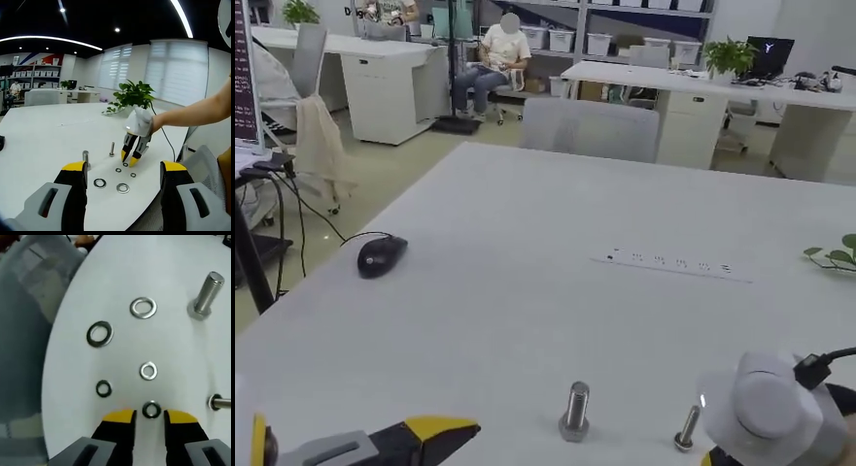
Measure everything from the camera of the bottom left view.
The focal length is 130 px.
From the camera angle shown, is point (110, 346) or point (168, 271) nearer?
point (110, 346)

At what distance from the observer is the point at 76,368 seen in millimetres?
154

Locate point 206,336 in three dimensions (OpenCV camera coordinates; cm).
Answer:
(10.8, -1.8, 12.5)

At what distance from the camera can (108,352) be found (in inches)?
5.89

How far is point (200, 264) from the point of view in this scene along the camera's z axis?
168 mm

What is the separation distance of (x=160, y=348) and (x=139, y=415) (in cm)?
7.7

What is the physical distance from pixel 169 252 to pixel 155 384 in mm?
266

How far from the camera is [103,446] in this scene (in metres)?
0.054

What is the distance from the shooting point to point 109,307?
0.171 metres

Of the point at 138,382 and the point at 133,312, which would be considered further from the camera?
the point at 133,312

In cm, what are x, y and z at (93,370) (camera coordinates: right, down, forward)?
(-2.6, 2.3, 14.7)

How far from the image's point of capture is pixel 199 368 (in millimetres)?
116

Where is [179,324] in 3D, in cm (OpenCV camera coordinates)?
(7.7, -3.3, 13.8)

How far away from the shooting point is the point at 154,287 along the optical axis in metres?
0.167

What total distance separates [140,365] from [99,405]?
6.5 cm

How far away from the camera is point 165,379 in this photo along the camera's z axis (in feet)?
0.404

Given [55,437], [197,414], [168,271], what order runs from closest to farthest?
1. [197,414]
2. [55,437]
3. [168,271]

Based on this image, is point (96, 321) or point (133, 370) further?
point (96, 321)

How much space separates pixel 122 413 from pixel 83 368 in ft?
0.255

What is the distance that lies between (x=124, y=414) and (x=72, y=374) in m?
0.088

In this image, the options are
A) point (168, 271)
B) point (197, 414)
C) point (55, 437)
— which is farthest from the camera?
point (168, 271)

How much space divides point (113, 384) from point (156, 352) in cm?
5.8

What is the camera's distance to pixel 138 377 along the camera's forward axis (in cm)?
13.1
